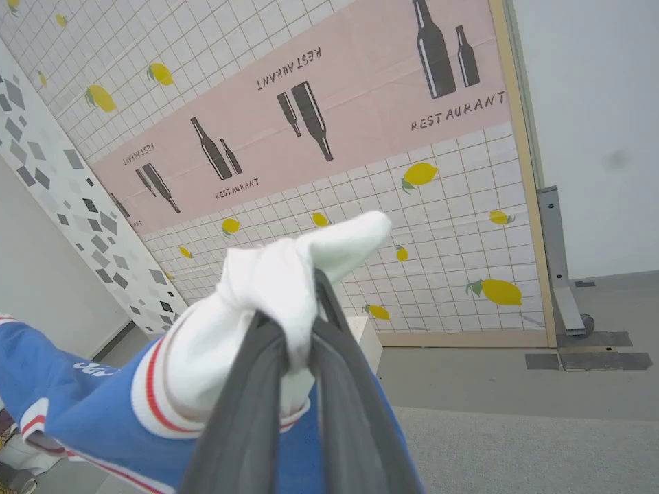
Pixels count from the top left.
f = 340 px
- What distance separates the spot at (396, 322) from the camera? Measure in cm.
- 105.0 centimetres.
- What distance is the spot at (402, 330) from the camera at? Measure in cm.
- 106.2 centimetres.
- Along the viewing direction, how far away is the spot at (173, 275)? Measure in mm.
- 1309 millimetres.
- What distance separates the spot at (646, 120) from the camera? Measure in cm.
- 75.3 centimetres.
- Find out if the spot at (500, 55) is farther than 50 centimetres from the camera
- Yes.
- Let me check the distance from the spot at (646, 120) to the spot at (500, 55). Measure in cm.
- 39.2 centimetres.
